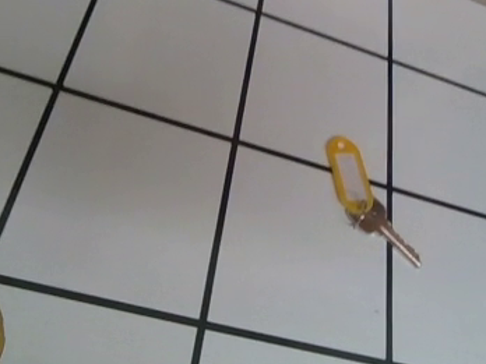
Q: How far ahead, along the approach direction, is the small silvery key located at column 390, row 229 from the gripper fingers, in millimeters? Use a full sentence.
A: Measured along the approach axis, the fingertips are short of the small silvery key located at column 390, row 229 by 187 millimeters.
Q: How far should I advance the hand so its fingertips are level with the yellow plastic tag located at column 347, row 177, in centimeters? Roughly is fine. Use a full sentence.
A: Along the gripper's pointing direction, the yellow plastic tag located at column 347, row 177 lies ahead of the fingertips by 21 centimeters.
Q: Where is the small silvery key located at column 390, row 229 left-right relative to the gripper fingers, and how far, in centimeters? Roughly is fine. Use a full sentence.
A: The off-center distance of the small silvery key located at column 390, row 229 from the gripper centerline is 7 centimeters to the right.
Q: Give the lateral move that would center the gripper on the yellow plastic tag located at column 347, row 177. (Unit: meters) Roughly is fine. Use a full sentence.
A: I need to move sideways to line up with the yellow plastic tag located at column 347, row 177, and the move is 0.05 meters to the right.
